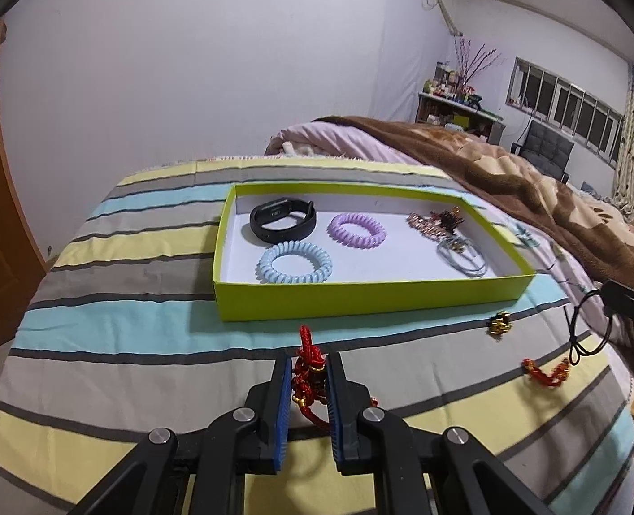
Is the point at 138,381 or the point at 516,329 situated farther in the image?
the point at 516,329

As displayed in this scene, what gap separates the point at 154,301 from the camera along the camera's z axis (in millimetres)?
176

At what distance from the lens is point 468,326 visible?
0.623 ft

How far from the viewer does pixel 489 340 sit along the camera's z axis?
0.18 m

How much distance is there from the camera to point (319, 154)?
2.211 ft

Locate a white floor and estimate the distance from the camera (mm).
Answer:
(381,265), 232 mm

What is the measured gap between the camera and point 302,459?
0.358 ft

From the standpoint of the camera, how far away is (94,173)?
838mm

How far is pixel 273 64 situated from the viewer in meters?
1.13

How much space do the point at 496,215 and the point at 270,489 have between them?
58.6cm

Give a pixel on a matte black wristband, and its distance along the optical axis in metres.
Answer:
[282,219], 0.275 metres

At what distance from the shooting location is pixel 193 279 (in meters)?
0.20

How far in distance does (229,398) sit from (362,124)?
0.73m

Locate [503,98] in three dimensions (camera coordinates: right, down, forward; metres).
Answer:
(1.701, -1.527, 1.795)

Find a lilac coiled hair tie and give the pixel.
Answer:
(356, 231)

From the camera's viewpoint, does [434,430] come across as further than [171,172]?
No

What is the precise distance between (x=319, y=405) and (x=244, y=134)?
54.62 inches

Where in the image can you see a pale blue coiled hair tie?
(293,263)

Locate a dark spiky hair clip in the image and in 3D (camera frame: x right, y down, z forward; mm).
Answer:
[449, 216], at (152, -50, 289)

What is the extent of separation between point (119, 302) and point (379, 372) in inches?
7.63

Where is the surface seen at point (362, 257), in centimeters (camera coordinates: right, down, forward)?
(4.0, 0.0, 23.8)

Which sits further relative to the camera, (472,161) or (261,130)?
(261,130)

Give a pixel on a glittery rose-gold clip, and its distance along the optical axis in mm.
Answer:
[423,221], 300 mm
